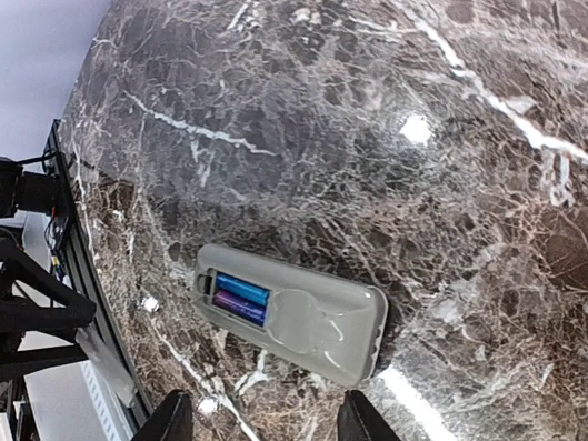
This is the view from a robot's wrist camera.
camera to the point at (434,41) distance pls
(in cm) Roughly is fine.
17 cm

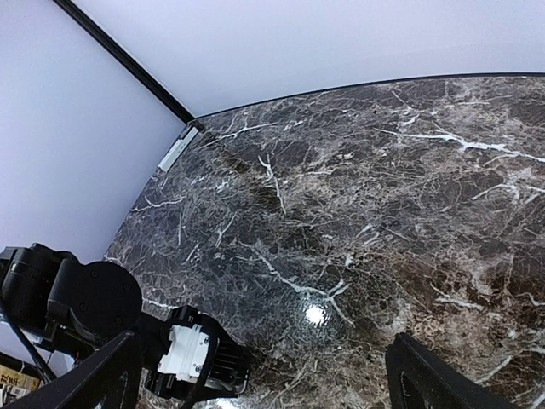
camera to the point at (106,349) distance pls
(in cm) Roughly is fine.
8 cm

